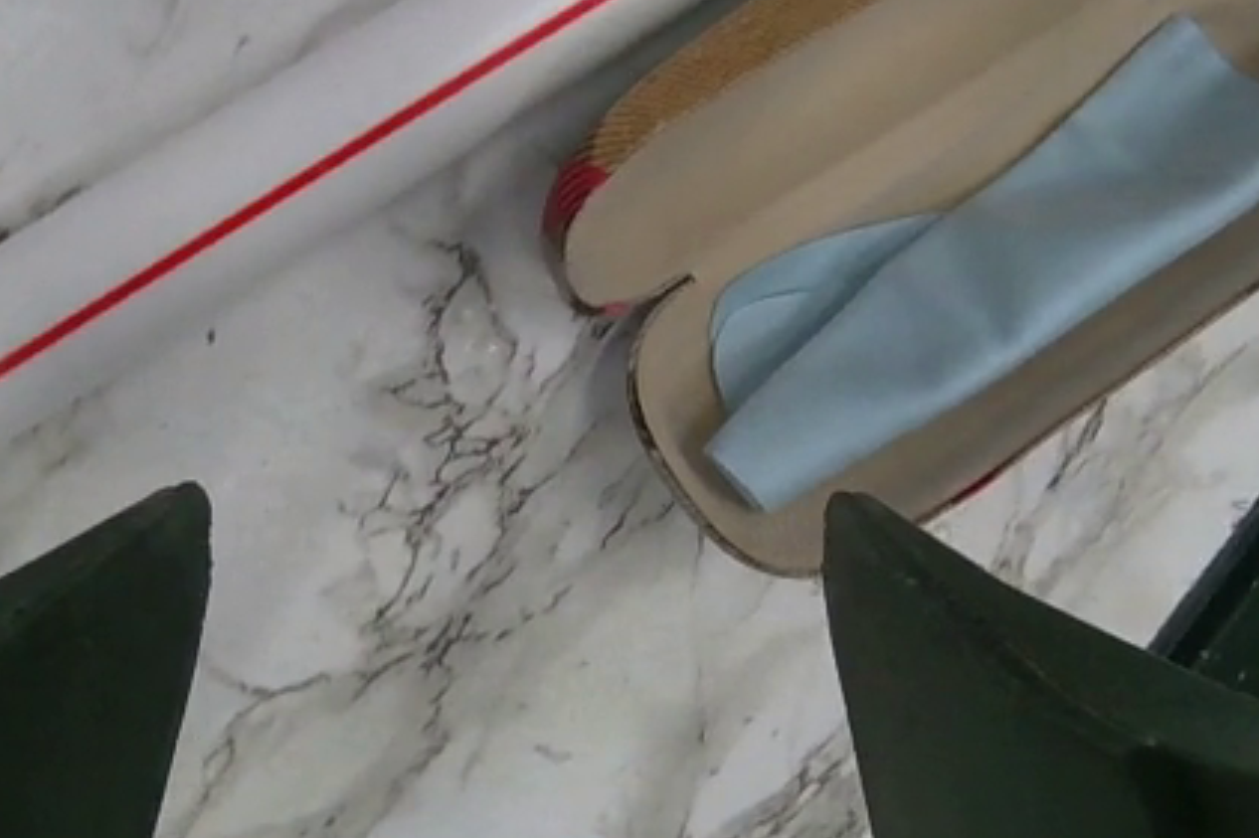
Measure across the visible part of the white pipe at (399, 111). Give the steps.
True size ≈ 2.3 cm
Endpoints: (349, 32), (435, 168)
Apparent size = sqrt((435 - 349)^2 + (168 - 32)^2) = 161 px
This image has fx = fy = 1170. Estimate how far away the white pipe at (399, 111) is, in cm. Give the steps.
Distance = focal length * true size / apparent size = 1170 * 2.3 / 161 = 16.7 cm
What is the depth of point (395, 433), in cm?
21.8
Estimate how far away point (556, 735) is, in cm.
25.5
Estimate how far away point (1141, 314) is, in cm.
21.3
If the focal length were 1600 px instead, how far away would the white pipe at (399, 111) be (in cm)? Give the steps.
Distance = focal length * true size / apparent size = 1600 * 2.3 / 161 = 22.9 cm
